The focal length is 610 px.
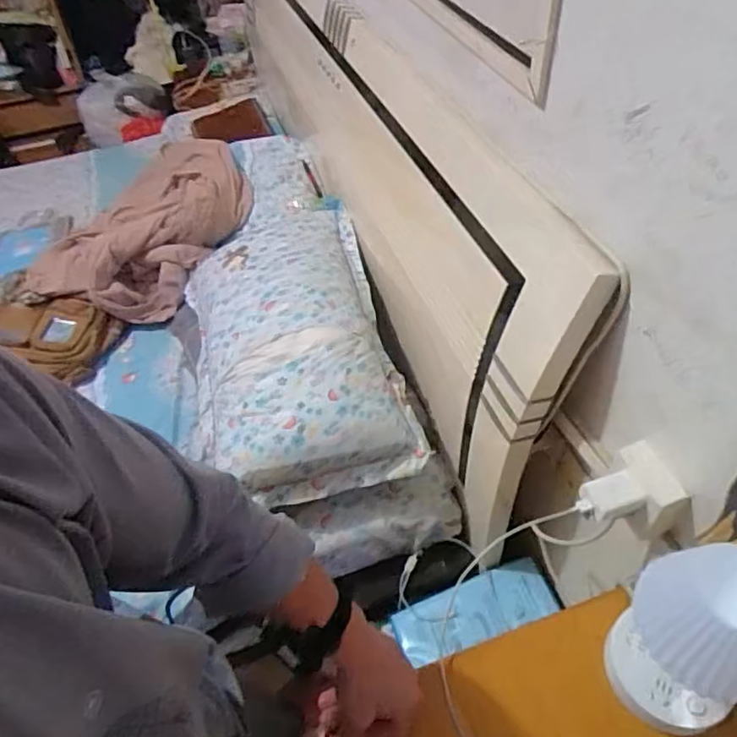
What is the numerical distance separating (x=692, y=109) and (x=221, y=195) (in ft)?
4.300

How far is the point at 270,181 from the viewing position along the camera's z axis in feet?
5.538

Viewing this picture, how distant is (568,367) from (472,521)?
1.682 feet

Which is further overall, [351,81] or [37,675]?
[351,81]

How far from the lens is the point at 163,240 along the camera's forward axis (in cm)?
155.2

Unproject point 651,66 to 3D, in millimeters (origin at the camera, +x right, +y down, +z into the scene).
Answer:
(281, -300, 602)

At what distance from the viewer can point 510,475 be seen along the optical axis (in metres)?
1.168

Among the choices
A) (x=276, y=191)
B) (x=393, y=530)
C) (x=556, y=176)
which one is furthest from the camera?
(x=276, y=191)

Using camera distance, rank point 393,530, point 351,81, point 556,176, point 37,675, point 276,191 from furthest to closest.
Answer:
1. point 276,191
2. point 351,81
3. point 393,530
4. point 556,176
5. point 37,675

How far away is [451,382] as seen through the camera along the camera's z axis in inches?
53.48

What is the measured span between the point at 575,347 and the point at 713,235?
0.778 ft

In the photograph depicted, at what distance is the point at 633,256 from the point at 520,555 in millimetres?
705

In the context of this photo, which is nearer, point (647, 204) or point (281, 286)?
point (647, 204)

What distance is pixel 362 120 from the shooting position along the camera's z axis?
2091 millimetres

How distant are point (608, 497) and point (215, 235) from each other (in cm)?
122.4

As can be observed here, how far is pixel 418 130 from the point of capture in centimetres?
108.9

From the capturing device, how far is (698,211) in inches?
22.75

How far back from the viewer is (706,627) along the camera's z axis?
19.88 inches

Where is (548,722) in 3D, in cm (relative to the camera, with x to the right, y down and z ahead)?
(20.3, 39.8, 68.2)

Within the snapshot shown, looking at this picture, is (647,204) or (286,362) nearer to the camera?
(647,204)

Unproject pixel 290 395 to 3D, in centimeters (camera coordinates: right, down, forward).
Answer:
(-14.1, 4.8, 109.1)

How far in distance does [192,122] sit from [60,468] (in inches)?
86.49

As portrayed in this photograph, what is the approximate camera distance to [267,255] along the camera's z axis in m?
1.329
